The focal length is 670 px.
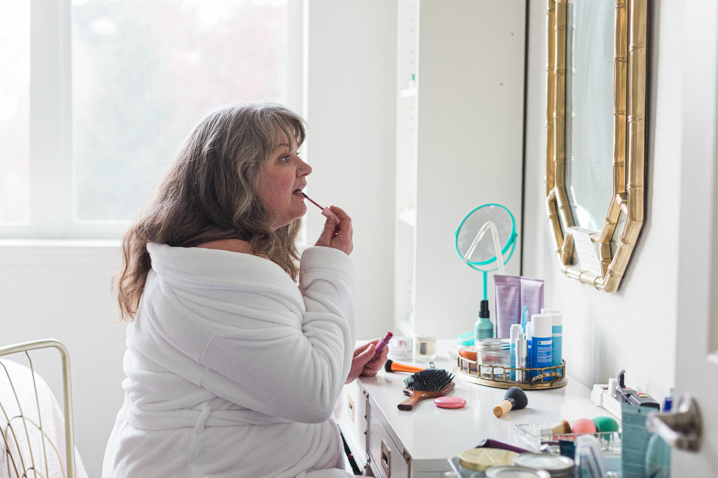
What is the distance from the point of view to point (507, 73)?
177cm

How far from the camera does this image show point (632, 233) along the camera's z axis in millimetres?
1177

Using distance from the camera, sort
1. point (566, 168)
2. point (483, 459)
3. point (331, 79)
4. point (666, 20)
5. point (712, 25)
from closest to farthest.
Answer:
point (712, 25), point (483, 459), point (666, 20), point (566, 168), point (331, 79)

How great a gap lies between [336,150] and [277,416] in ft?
4.28

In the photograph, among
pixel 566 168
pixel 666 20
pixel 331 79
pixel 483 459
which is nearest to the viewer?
pixel 483 459

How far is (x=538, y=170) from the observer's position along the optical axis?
170cm

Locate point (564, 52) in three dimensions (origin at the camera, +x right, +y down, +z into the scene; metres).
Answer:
(0.46, -0.42, 1.50)

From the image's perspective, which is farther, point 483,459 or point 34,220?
point 34,220

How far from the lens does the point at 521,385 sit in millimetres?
1331

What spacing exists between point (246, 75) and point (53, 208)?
2.76 ft

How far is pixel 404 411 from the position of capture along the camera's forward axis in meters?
1.21

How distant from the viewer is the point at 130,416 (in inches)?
46.6

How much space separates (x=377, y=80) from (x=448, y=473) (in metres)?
1.65

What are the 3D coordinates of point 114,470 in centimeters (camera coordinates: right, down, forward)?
(-42, 40, 117)

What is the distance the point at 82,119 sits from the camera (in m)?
2.42

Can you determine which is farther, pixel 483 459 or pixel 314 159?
pixel 314 159

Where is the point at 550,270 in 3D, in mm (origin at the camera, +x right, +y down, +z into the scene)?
(466, 77, 1619)

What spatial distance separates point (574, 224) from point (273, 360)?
767mm

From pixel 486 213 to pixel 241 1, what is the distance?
135 cm

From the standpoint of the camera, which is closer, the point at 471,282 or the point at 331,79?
the point at 471,282

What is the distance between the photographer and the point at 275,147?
129cm

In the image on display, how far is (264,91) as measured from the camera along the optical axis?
2471 mm

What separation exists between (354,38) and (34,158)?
3.94 ft
